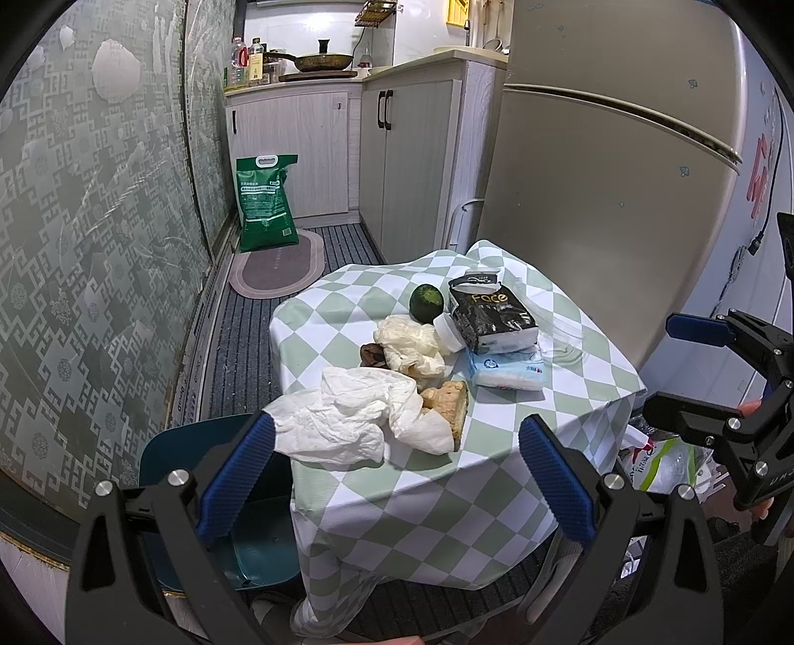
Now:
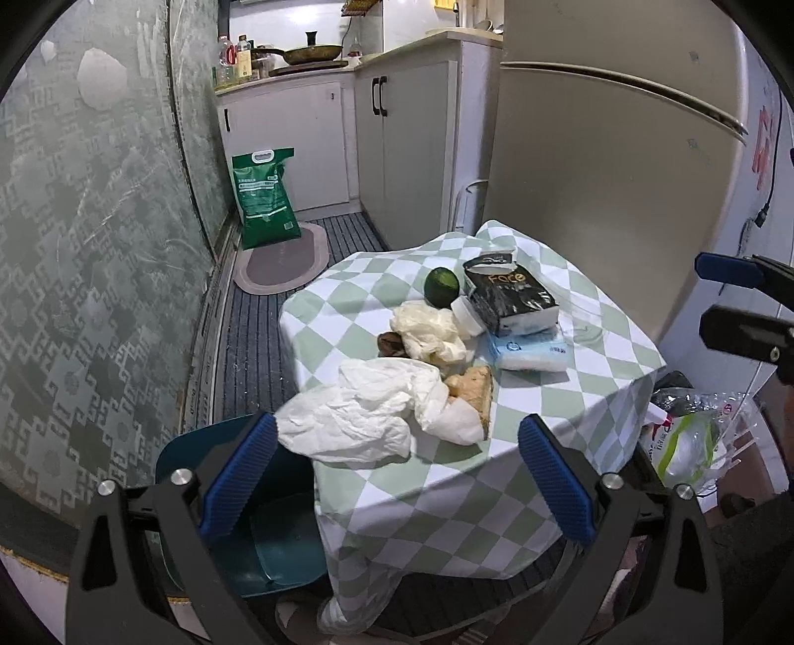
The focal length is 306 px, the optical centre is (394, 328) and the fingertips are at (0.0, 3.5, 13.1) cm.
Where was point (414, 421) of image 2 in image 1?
[388, 429]
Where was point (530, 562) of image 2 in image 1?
[500, 575]
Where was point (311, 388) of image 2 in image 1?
[294, 391]
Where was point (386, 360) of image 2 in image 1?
[366, 370]
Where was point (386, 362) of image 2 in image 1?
[367, 372]
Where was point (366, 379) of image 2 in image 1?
[346, 387]
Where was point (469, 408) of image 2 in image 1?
[441, 420]
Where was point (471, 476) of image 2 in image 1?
[440, 484]
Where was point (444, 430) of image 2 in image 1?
[416, 439]
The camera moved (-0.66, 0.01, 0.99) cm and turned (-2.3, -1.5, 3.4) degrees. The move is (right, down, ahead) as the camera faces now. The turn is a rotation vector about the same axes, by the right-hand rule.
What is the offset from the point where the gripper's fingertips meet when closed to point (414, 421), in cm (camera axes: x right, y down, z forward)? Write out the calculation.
In image 1: (388, 429)
Lens distortion: too large to triangulate
Depth: about 17.2 cm
Right of the camera: about 1.2 cm
Down from the camera: about 5.4 cm
From the fingertips = (right, down, depth) - fingertips = (1.2, 5.4, 17.2) - (0.0, 3.5, 13.1) = (1.2, 1.9, 4.1) cm
Between the fingers? no
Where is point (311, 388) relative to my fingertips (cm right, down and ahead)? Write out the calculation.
In image 1: (294, 391)
Lens distortion: small
Without the rotation = (294, 391) rotated by (2.3, 1.5, -3.4) degrees = (307, 383)
Shift in y = 383 - 388 = -5 px, too small to triangulate
Depth: about 17.9 cm
Right of the camera: about -5.1 cm
Down from the camera: about 3.6 cm
From the fingertips = (right, down, depth) - fingertips = (-5.1, 3.6, 17.9) - (0.0, 3.5, 13.1) = (-5.1, 0.1, 4.8) cm
Between the fingers? no
